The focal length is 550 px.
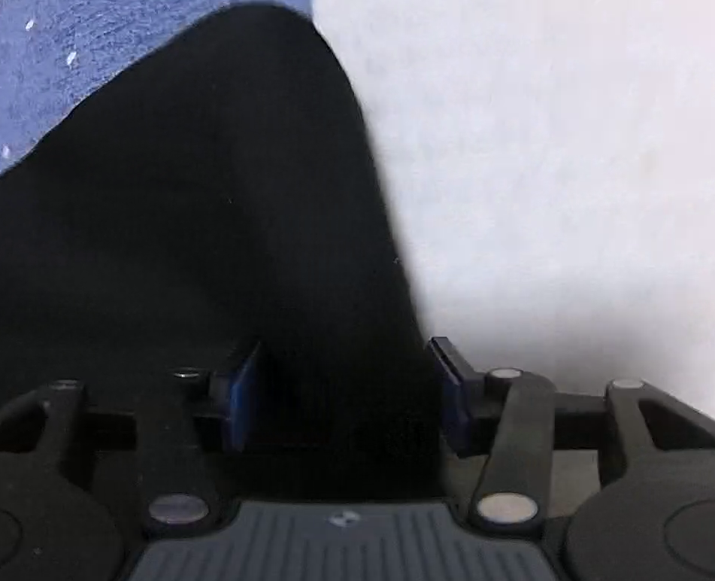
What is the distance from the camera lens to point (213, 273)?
0.173m

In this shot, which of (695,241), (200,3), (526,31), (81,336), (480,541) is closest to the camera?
(480,541)

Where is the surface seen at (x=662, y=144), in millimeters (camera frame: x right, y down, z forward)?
(93, -41, 147)

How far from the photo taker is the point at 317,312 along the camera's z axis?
0.157 metres

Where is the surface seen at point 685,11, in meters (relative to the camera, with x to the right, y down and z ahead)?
(0.107, -0.085, 0.141)

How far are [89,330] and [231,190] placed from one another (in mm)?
84

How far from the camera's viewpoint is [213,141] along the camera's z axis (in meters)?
0.169

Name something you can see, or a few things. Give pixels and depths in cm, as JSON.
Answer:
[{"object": "pants", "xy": [182, 214], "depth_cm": 17.7}]

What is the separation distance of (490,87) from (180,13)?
0.160 metres

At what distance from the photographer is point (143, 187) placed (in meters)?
0.183

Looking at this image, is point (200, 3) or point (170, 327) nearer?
point (170, 327)

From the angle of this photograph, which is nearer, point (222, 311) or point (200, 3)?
point (222, 311)

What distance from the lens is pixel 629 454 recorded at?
0.226 feet

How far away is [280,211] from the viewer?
0.160m

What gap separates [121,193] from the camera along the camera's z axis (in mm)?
187

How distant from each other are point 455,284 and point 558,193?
0.043 m

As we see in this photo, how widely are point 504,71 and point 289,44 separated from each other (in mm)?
71

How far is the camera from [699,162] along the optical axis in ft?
0.466
